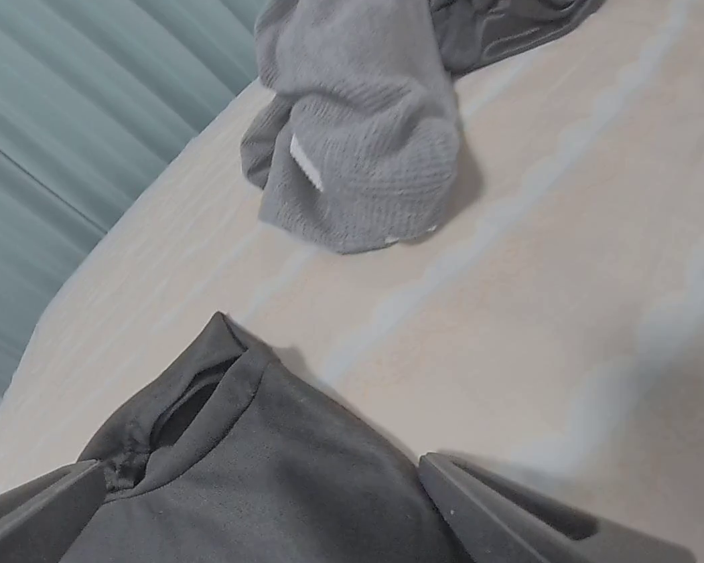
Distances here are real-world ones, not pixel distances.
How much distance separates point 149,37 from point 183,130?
1.195 feet

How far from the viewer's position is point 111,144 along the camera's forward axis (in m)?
1.038

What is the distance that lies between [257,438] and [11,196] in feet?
5.308

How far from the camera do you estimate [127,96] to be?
979 millimetres

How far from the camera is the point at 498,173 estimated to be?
0.160 m

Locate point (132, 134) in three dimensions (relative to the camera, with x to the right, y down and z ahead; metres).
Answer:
(-0.784, -0.568, 1.055)

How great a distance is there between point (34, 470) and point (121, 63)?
127.6cm

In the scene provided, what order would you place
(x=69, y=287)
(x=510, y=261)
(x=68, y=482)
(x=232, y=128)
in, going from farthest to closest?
(x=69, y=287), (x=232, y=128), (x=510, y=261), (x=68, y=482)

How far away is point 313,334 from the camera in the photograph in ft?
0.527

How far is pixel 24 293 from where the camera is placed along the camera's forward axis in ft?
3.863

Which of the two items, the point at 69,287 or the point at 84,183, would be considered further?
the point at 84,183

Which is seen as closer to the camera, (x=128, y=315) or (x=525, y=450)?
(x=525, y=450)

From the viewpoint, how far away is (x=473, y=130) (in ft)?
0.621

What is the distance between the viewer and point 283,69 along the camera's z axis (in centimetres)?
19.2

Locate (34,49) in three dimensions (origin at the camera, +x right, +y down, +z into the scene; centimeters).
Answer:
(-103.9, -85.7, 73.6)

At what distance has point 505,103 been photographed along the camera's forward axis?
0.187 metres

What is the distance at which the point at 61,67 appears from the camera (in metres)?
0.818

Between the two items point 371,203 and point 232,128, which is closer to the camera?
point 371,203

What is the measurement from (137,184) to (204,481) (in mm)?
1374

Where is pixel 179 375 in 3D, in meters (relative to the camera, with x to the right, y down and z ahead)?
(-0.083, 0.048, 0.153)

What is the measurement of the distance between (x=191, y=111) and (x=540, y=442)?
136.3 cm

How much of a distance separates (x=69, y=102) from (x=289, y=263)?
4.400 ft

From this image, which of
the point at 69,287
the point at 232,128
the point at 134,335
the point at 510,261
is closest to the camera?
the point at 510,261
